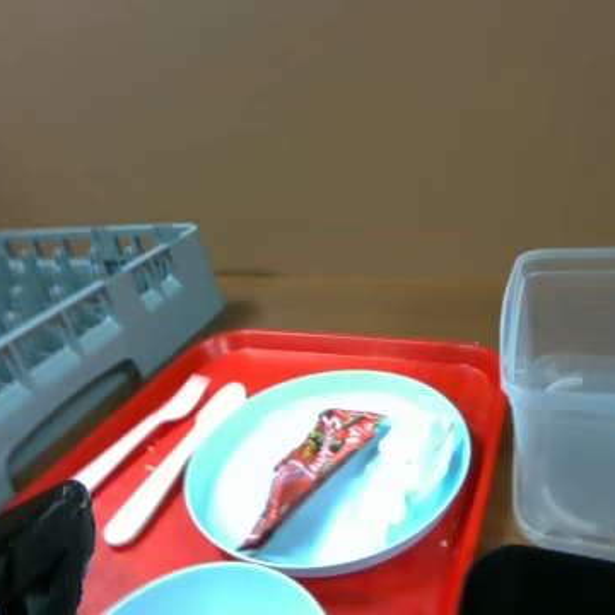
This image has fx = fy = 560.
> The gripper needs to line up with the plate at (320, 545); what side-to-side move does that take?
2.3cm to the left, approximately.
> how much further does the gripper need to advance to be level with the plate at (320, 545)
15.6cm along the approach axis.
